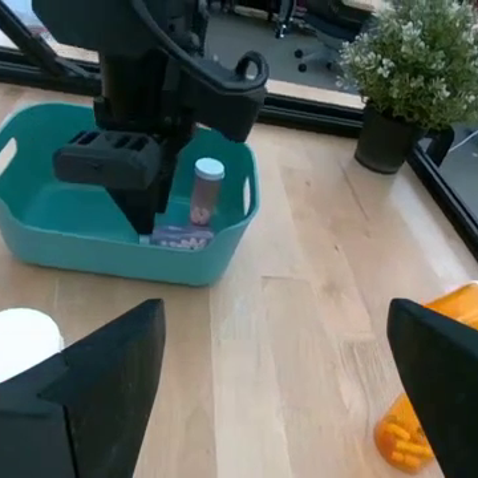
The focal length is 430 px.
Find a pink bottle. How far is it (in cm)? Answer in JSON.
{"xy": [207, 166], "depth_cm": 38.2}
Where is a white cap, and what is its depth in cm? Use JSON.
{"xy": [15, 339], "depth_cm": 21.7}
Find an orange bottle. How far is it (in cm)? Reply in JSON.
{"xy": [473, 304], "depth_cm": 35.4}
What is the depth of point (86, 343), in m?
0.08
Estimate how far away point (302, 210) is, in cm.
47.3
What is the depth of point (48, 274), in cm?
33.6
